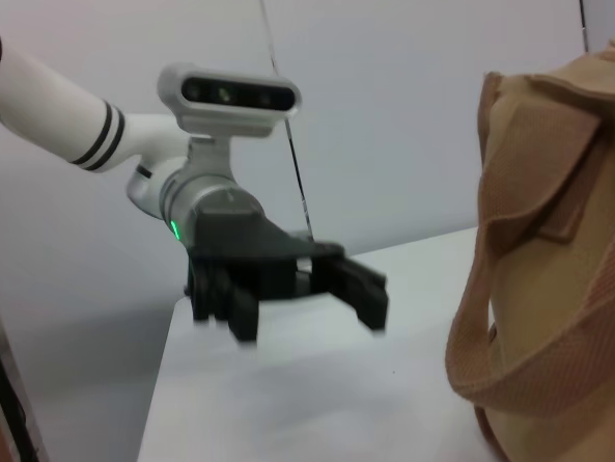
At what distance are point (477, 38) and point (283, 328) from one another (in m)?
0.457

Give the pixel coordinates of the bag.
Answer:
(557,238)

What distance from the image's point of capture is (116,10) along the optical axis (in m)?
0.759

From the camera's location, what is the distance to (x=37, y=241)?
80.1cm

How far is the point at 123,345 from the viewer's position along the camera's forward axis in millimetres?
841

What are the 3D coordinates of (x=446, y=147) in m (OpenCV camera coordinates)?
(0.185, -0.111, 0.836)

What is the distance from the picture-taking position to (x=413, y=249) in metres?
0.800

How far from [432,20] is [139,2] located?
1.190ft

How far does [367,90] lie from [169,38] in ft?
0.836

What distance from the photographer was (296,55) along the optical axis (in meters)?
0.793

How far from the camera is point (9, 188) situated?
78.3 centimetres

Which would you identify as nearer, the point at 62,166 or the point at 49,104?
the point at 49,104

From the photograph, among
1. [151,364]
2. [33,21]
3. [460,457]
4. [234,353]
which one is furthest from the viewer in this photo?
[151,364]

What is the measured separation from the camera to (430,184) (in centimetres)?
84.4

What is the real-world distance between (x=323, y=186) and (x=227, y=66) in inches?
7.64

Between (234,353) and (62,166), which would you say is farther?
(62,166)

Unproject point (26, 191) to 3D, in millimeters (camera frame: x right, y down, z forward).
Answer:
(-346, -49, 786)

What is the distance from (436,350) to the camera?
1.720 ft
